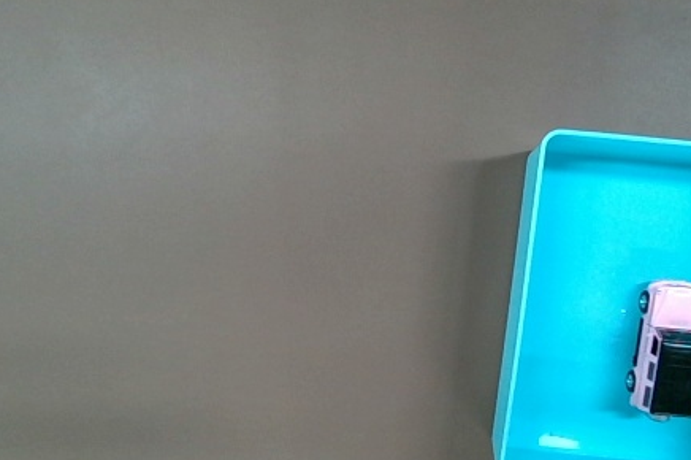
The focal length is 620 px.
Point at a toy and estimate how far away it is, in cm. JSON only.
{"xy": [672, 343], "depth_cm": 54.0}
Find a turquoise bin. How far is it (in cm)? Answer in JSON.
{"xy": [622, 211], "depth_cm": 56.7}
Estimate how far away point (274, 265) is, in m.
0.588
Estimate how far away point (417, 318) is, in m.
0.588
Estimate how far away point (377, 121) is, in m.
0.564
